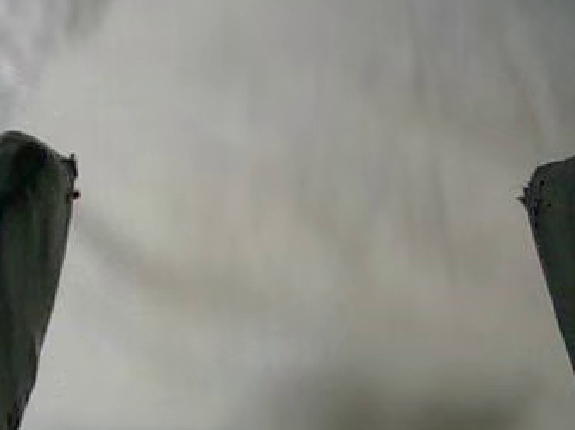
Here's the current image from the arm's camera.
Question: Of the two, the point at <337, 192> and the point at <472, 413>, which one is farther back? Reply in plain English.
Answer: Comparing the point at <337, 192> with the point at <472, 413>, the object at greater depth is the point at <337, 192>.

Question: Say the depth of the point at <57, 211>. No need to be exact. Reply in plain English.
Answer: Seen from the camera, the point at <57, 211> lies at a depth of 0.10 meters.

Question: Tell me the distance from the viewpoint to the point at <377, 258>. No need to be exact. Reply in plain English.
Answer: The estimated depth of the point at <377, 258> from the camera is 0.17 meters.

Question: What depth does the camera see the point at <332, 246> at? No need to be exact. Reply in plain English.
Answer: Measured from the camera, the point at <332, 246> is 0.18 meters away.

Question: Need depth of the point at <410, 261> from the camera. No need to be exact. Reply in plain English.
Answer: The point at <410, 261> sits 0.17 meters from the camera.

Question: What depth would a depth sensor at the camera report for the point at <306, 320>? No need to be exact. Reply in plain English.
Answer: The point at <306, 320> lies at roughly 0.16 meters from the camera.

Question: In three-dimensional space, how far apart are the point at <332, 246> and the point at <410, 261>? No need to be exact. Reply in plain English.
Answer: The point at <410, 261> lies at a distance from the point at <332, 246> of about 0.02 meters.

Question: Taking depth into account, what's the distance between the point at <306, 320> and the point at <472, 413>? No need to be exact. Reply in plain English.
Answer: The direct distance between the point at <306, 320> and the point at <472, 413> works out to 0.04 meters.

